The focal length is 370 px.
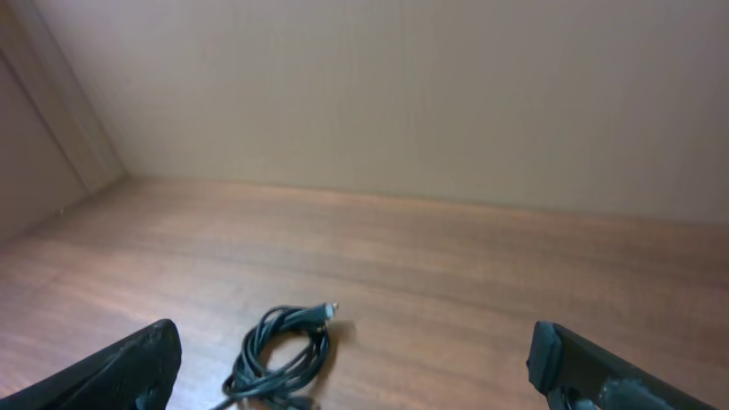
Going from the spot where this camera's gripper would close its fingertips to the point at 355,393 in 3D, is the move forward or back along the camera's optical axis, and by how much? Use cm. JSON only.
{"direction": "forward", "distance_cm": 30.2}

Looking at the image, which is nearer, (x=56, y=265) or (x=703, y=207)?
(x=703, y=207)

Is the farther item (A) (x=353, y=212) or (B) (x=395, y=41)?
(A) (x=353, y=212)

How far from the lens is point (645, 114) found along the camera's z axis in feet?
1.589

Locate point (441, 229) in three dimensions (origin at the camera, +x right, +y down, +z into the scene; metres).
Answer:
(0.133, 0.041, 0.609)

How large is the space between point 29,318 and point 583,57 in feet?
2.942

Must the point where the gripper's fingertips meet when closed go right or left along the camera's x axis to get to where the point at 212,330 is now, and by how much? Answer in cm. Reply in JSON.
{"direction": "left", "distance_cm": 20.1}

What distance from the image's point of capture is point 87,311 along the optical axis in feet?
1.862

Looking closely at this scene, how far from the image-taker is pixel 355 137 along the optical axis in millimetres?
677

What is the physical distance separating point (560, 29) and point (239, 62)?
1.732 ft

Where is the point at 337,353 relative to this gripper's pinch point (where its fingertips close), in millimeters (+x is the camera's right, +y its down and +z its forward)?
(-27, 144, 347)

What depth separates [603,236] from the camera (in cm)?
53.9

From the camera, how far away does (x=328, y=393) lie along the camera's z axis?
0.402 meters

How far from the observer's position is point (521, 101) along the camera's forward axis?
1.758 ft

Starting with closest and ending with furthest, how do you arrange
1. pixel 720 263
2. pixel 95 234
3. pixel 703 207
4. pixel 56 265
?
pixel 720 263, pixel 703 207, pixel 56 265, pixel 95 234

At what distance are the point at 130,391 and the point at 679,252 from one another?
634 mm

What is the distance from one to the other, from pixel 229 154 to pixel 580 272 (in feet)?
2.330

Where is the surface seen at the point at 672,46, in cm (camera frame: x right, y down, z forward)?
(37.2, -18.9, 43.6)

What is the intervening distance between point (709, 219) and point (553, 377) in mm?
631

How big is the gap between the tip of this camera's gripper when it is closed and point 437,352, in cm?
36.6

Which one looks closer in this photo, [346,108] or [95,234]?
[346,108]

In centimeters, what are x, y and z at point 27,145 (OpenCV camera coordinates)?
(-74.2, -13.2, 81.5)

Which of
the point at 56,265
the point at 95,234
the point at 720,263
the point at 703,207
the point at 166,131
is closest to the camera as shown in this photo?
the point at 720,263

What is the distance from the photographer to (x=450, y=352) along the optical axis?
0.421 meters

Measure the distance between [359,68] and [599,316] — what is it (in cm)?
48.4

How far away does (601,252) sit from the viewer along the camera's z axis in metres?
0.513

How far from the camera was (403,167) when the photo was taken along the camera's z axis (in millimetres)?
674
